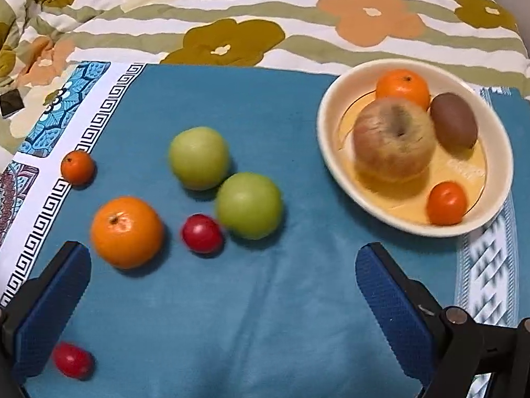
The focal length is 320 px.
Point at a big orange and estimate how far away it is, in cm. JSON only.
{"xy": [125, 233], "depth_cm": 23.7}
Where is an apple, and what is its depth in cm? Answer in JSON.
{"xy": [250, 207], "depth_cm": 23.1}
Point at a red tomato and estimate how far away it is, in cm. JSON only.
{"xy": [73, 361], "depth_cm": 20.0}
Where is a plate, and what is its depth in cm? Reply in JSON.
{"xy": [488, 167], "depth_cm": 23.1}
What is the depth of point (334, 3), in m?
0.754
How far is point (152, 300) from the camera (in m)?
0.246
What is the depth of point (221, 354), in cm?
21.0
